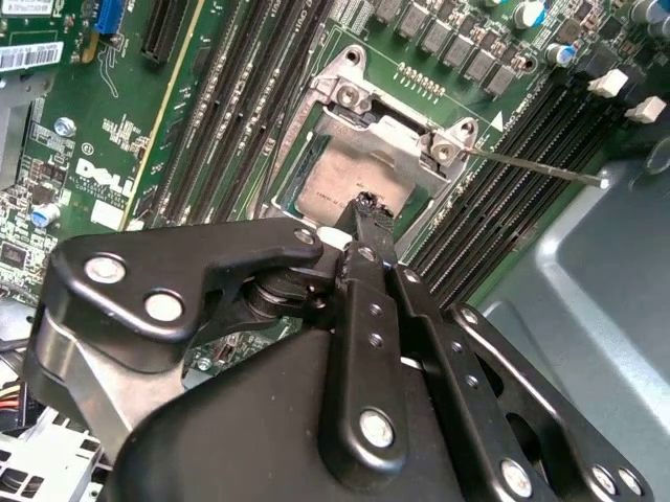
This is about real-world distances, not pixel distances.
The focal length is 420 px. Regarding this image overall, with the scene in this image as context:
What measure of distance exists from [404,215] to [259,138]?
7.4cm

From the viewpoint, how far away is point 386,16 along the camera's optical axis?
0.482 feet

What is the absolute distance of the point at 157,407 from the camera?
0.064 meters

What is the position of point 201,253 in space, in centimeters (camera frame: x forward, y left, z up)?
(8.6, 2.7, -0.1)

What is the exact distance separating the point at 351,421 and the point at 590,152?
0.560 feet

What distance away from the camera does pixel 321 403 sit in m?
0.071

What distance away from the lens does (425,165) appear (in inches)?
6.80

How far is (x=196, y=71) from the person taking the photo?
0.149 m

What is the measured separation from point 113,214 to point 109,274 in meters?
0.143

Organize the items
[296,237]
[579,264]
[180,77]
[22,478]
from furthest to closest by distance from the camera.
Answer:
[22,478]
[579,264]
[180,77]
[296,237]

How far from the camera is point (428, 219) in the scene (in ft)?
0.635

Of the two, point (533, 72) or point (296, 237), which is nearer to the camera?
point (296, 237)

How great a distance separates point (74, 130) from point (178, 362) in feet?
0.491

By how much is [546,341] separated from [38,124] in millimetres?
231

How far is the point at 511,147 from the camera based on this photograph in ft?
0.575

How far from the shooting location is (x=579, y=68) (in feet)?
0.487

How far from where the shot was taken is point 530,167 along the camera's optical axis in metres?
0.133

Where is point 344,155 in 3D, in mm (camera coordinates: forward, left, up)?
(173, -5, 39)

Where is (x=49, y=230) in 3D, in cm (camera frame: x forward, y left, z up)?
(19.8, 13.7, 0.9)

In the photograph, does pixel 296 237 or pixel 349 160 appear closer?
pixel 296 237

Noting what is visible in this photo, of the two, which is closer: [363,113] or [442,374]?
[442,374]

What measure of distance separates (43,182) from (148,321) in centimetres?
16.4

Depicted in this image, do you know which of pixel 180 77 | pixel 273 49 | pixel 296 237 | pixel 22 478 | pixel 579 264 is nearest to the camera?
pixel 296 237
